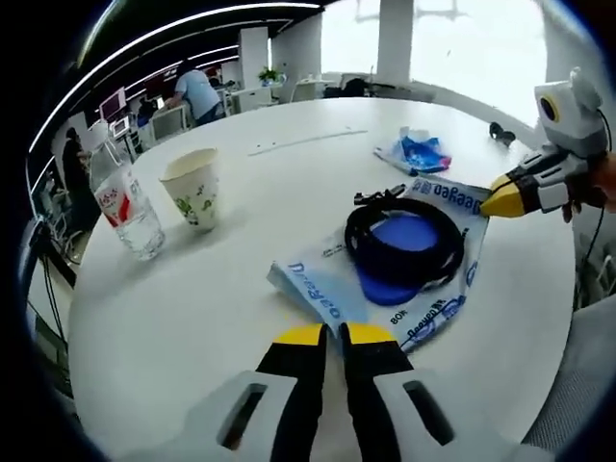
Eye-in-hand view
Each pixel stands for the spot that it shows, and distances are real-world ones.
> dist the spot at x=243, y=244 to the spot at x=295, y=182?
Around 4.9 in, point to point.
> The spot at x=265, y=213 is how far from the camera?
I'd say 9.1 in.
> Measure the straight-line distance from the spot at x=387, y=196 to the spot at x=265, y=213.
5.5 in
> Which of the spot at x=243, y=244 and the spot at x=295, y=182 is at the greater distance from the camera?
The spot at x=295, y=182 is farther.
> please estimate depth for the spot at x=387, y=196
I'd estimate 8.0 in.
> Checking: how far is the spot at x=265, y=223 from my camera right now?
It's roughly 8.7 in from the lens.
> Give me the direct distance from the spot at x=364, y=270 to the spot at x=265, y=223.
I get 4.8 in.
> Tell me whether the spot at x=364, y=270 is closer to the camera than the spot at x=258, y=249. Reply YES or NO.
YES.
